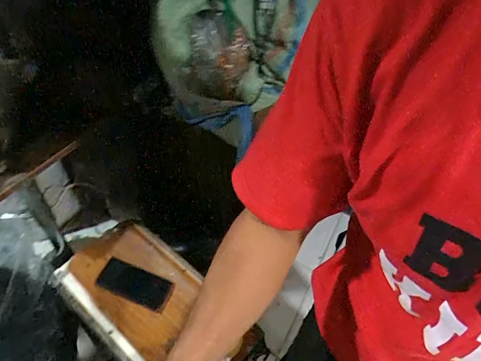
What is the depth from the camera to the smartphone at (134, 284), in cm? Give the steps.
Edges: (101, 270), (168, 299)
Actual size across the view ~ 16.9 cm
Size in pixels = sqrt((168 - 101)**2 + (299 - 270)**2) = 73 px
Focal length ~ 350 px
Depth = focal length * actual size / size in pixels = 350 * 16.9 / 73 = 81.0 cm
